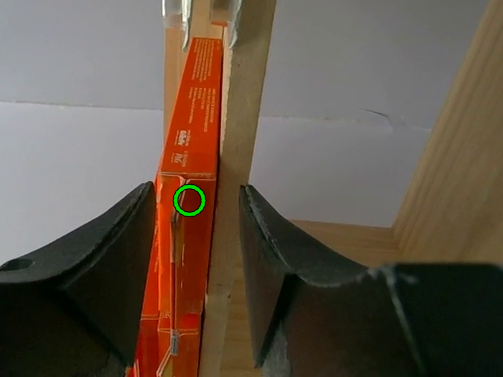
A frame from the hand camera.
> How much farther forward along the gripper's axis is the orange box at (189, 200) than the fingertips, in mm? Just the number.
7
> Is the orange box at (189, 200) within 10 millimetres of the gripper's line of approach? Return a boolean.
false
